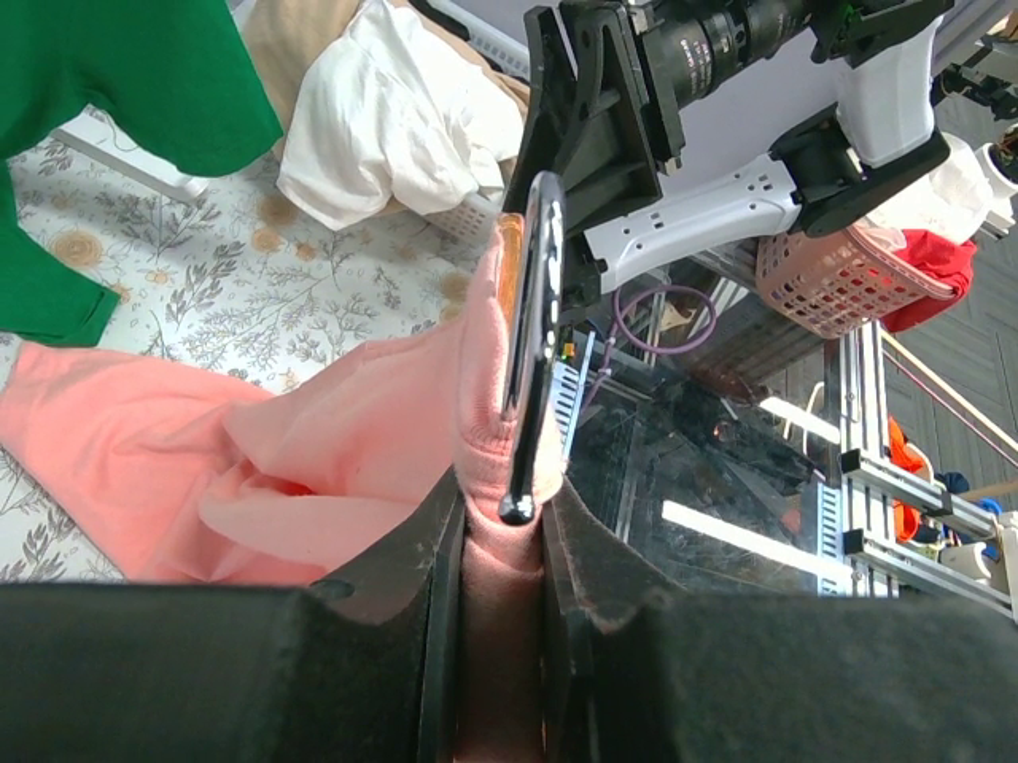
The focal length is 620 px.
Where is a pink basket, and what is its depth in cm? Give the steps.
Pixel: (839, 282)
Edges: (759, 291), (921, 273)
Span in the image = sqrt((921 - 759)^2 + (291 - 273)^2) = 163 px
Real span: about 19.7 cm
Depth = focal length * real span / span in the image = 620 * 19.7 / 163 = 74.9 cm
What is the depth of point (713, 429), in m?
0.757
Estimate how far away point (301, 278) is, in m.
0.619
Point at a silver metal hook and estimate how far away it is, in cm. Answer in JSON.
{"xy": [538, 294], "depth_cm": 10.9}
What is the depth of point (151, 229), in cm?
58.0
